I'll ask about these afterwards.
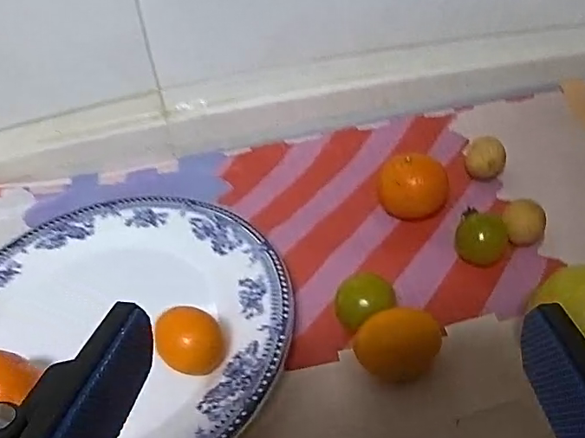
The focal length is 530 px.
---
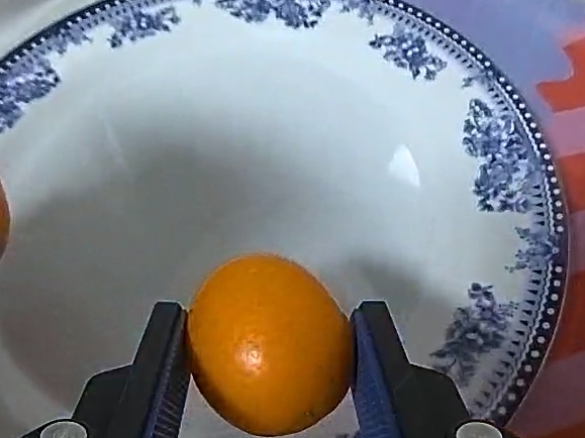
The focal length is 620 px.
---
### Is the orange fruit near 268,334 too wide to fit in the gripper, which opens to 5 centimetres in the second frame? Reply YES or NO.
NO

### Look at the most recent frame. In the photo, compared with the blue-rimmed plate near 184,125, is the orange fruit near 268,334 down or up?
down

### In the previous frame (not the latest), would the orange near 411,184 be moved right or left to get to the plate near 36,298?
left

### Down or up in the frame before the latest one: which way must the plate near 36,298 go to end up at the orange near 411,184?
up

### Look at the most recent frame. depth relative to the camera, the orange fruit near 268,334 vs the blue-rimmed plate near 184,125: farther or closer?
closer

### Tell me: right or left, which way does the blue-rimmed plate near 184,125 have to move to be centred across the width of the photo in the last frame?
right

